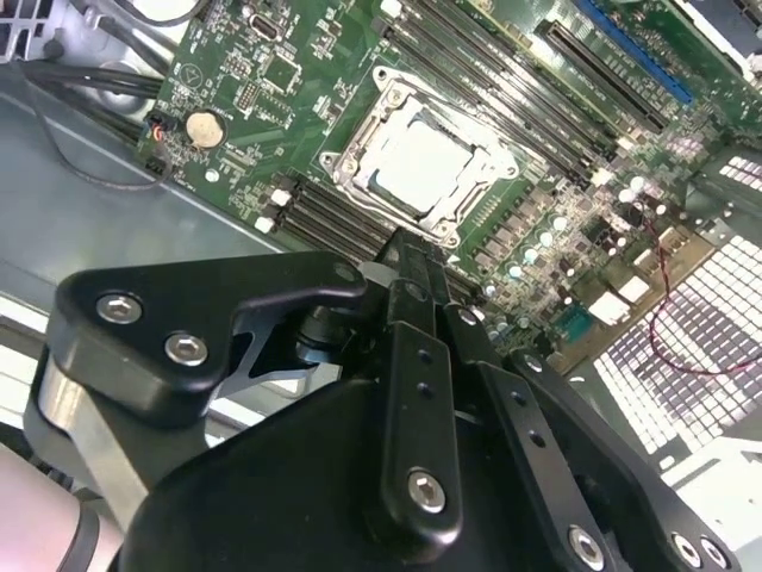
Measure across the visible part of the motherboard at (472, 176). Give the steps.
Real size ≈ 32.0 cm
Endpoints: (175, 176), (697, 176)
Size in the image = 697 - 175 = 522 px
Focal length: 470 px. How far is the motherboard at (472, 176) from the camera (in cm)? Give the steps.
Distance = focal length * real size / size in the image = 470 * 32.0 / 522 = 28.8 cm
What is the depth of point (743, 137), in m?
0.25
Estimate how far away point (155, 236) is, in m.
0.24
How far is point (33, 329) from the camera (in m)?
0.16
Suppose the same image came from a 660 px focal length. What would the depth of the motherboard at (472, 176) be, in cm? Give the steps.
Distance = focal length * real size / size in the image = 660 * 32.0 / 522 = 40.5 cm
